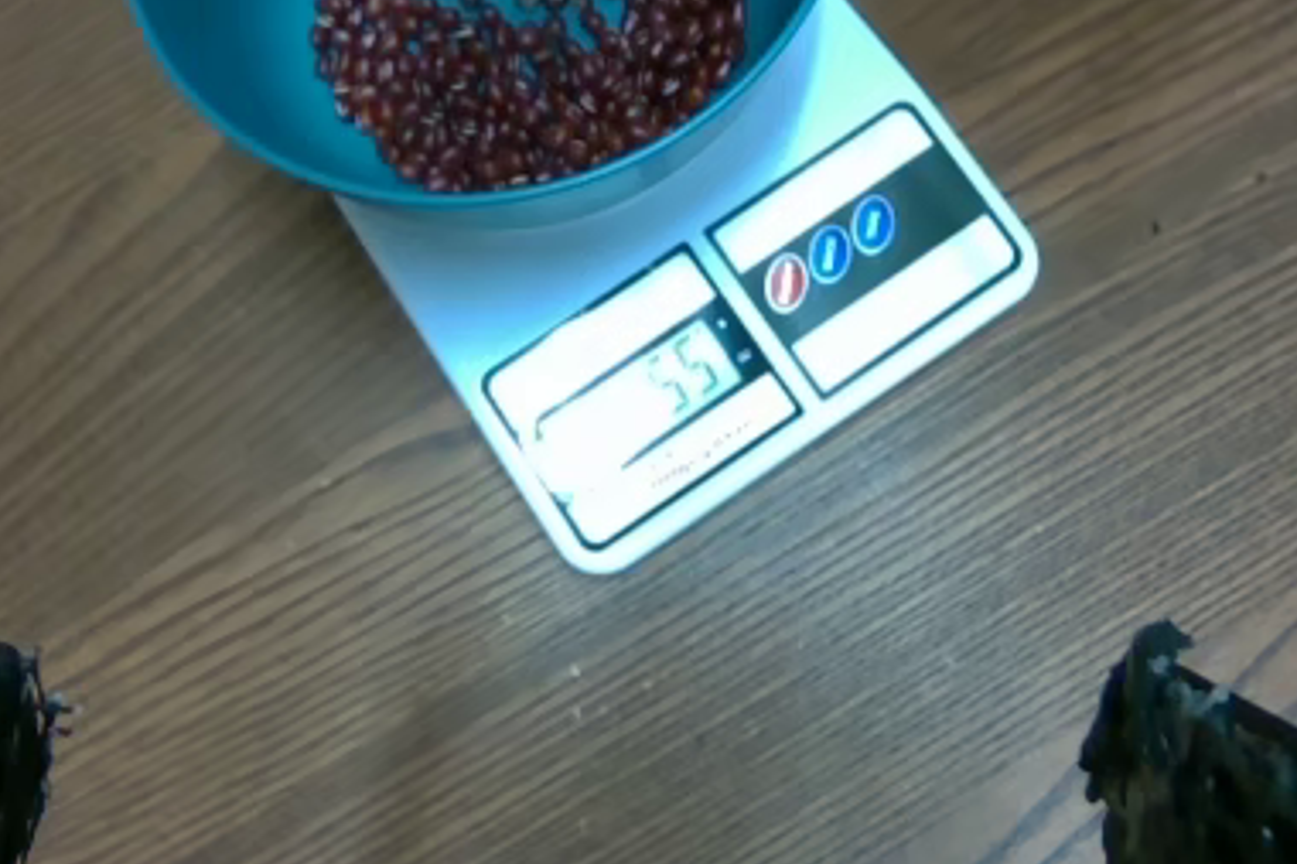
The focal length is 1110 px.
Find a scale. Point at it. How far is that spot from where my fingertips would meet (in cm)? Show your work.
Where the fingertips would meet: pixel (572, 709), depth ≈ 9.5 cm
Scale: pixel (667, 332), depth ≈ 29.8 cm
Ahead = object depth - fingertip depth = 29.8 - 9.5 = 20.3 cm
Right of the fingertips ≈ 2.3 cm
Down from the fingertips ≈ -2.9 cm
Straight-line distance = √(ahead² + right² + down²) = √(20.3² + 2.3² + (-2.9)²) = 20.6 cm
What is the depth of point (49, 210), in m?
0.35
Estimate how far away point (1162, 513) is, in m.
0.29
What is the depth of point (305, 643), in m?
0.31
